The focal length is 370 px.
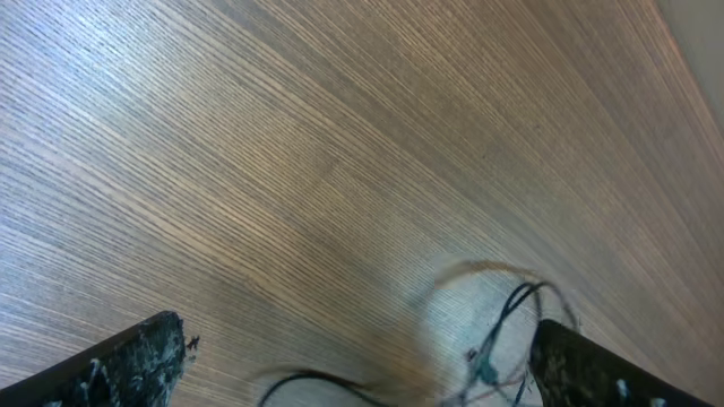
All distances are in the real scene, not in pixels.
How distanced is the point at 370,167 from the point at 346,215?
0.118 ft

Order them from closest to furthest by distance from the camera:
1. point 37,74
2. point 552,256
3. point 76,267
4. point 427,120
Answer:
1. point 37,74
2. point 76,267
3. point 427,120
4. point 552,256

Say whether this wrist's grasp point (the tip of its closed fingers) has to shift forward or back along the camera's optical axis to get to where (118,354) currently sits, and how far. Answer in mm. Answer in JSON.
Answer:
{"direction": "back", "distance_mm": 25}

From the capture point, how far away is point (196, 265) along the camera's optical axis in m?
0.221

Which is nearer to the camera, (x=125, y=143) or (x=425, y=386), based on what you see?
(x=125, y=143)

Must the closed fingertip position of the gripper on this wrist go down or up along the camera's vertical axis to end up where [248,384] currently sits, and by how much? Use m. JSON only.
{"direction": "down", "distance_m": 0.089}

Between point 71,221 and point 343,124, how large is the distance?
16.1 centimetres

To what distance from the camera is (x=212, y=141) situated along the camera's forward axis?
21.1cm

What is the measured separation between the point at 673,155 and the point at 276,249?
394 mm

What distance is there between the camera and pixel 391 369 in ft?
0.945

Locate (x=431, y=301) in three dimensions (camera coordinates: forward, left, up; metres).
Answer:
(0.289, -0.054, -0.076)

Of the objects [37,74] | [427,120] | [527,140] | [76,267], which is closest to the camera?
[37,74]

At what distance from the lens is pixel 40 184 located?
0.609 ft

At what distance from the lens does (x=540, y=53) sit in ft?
0.921

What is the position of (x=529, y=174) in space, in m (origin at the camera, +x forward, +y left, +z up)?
(0.300, -0.137, 0.025)

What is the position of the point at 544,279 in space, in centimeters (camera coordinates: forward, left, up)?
(33.0, -16.4, -6.8)

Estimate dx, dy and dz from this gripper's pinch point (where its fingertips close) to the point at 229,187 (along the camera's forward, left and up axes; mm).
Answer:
(124, 79, 44)

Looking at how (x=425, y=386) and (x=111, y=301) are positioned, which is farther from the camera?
(x=425, y=386)

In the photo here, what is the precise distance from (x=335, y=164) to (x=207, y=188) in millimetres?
79

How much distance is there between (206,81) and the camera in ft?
0.668

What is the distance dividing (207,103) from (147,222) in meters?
0.075

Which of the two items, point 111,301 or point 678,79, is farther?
point 678,79

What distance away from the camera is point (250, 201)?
225 millimetres

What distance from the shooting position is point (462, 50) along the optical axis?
257mm

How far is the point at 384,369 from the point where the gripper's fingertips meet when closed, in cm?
21.3

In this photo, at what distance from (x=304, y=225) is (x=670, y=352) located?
473 mm

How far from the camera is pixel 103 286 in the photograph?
0.205 m
